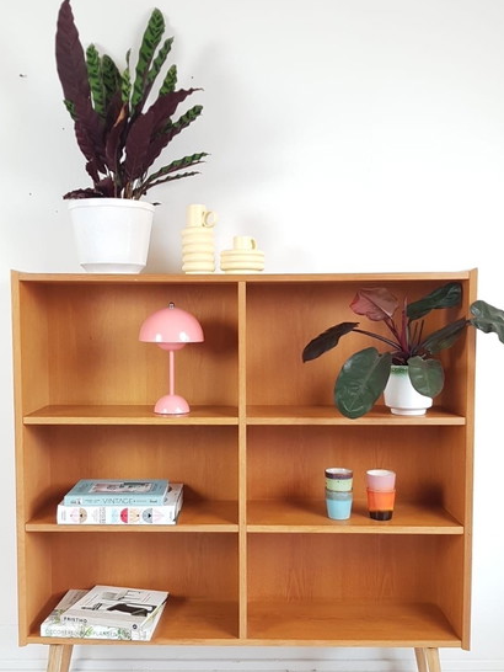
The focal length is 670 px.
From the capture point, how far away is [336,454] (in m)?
2.25

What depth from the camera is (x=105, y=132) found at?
6.51 feet

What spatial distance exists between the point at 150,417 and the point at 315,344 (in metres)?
0.53

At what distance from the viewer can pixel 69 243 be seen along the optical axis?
2.26 meters

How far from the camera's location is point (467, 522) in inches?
76.8

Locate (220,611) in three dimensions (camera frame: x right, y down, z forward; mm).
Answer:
(-102, 898, 2160)

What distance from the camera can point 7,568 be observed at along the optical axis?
7.47 feet

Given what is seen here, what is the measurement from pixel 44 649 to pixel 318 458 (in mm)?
1156

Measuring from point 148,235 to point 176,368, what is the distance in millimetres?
459

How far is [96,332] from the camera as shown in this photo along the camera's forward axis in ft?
7.34

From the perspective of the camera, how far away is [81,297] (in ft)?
7.32

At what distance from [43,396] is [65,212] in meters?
0.62

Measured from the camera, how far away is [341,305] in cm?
223

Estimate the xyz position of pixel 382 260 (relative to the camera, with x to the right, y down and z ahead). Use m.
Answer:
(0.44, -0.25, 2.27)

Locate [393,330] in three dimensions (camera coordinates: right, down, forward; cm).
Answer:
(42, -2, 200)

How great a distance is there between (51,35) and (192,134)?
57 cm

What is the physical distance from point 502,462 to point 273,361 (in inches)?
33.7

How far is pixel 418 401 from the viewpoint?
6.43 feet
